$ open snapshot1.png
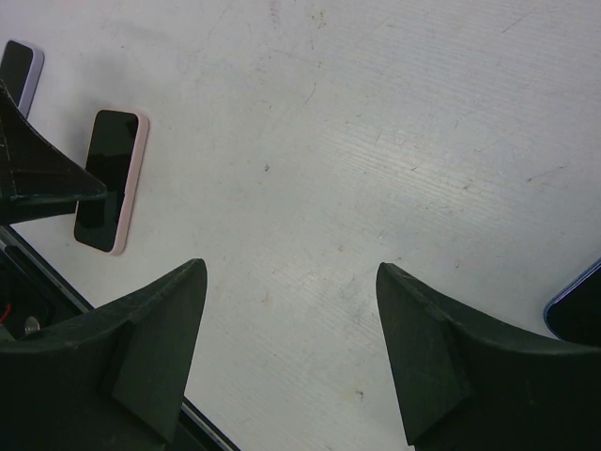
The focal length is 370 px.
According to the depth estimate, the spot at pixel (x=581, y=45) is 0.216 m from the camera.
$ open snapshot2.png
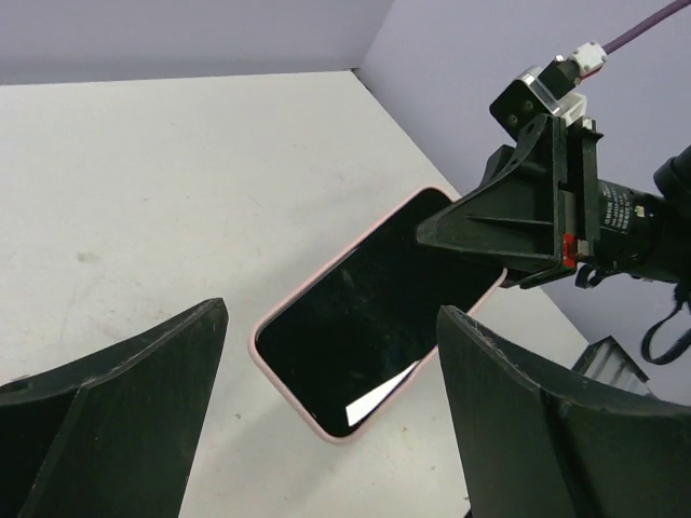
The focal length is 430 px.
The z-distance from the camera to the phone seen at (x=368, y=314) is 0.226 m.
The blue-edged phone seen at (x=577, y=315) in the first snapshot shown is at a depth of 0.206 m.
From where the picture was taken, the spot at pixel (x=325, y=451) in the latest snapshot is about 0.427 m away.
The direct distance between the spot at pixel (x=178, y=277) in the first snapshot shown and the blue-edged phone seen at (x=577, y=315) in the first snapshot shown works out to 0.216 m.
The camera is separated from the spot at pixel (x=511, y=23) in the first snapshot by 0.233 m.
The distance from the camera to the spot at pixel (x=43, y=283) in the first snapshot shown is 0.437 m.
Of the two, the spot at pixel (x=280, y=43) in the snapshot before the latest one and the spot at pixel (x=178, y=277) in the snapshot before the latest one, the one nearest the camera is the spot at pixel (x=178, y=277) in the snapshot before the latest one.
